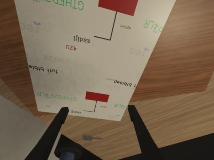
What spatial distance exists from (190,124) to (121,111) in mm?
213

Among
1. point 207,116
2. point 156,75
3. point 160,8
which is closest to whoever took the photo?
point 160,8

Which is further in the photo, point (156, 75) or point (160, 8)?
point (156, 75)

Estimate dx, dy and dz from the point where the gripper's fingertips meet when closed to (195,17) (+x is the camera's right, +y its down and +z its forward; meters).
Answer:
(0.139, -0.125, 0.026)

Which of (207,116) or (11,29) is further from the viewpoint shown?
(207,116)

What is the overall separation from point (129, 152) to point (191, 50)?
387 millimetres

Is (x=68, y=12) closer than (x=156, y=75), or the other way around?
(x=68, y=12)

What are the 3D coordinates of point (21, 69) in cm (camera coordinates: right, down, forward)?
(-15.8, -1.9, 17.6)

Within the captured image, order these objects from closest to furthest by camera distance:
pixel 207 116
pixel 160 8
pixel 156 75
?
pixel 160 8
pixel 156 75
pixel 207 116

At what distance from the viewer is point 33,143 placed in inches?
18.33

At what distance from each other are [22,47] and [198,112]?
412 millimetres

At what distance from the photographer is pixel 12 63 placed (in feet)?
0.556

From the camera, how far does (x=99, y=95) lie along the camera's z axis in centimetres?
21.2

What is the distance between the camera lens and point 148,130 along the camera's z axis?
0.286 m

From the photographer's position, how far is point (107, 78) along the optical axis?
0.190m

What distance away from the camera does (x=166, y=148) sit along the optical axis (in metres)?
1.955

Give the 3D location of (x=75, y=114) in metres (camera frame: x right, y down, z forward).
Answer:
(-0.081, 0.088, 0.242)

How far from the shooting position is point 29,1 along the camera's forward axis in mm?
126

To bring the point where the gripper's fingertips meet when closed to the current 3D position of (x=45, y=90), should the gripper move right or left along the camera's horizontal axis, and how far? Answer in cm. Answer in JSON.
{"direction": "left", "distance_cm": 11.9}

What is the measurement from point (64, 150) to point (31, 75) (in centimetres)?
25.8

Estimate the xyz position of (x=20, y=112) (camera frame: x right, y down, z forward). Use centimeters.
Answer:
(-43.7, 16.3, 48.1)

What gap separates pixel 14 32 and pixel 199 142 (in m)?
2.878

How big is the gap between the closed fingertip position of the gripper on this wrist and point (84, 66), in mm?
90

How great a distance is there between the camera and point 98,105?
0.745ft

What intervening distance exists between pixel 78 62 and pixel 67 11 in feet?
0.247

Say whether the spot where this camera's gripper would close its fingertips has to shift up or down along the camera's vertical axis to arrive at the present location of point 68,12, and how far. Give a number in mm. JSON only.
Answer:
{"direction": "up", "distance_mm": 128}

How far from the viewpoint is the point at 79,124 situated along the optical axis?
26.4cm
